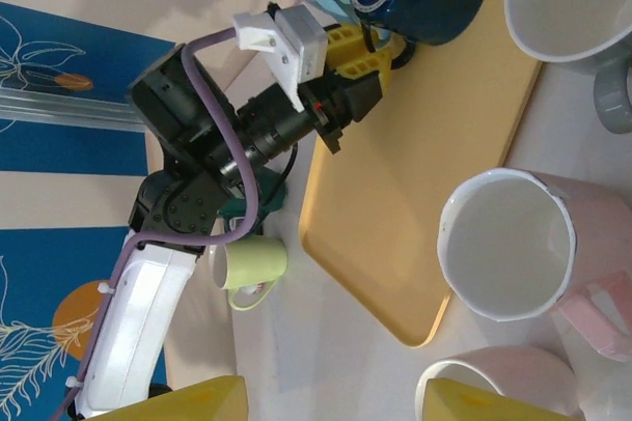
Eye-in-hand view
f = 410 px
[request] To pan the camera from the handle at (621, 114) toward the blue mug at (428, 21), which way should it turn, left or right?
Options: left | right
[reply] left
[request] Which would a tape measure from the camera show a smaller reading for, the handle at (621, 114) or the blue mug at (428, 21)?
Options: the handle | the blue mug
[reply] the handle
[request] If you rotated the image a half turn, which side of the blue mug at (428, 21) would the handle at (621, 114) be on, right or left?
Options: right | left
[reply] left
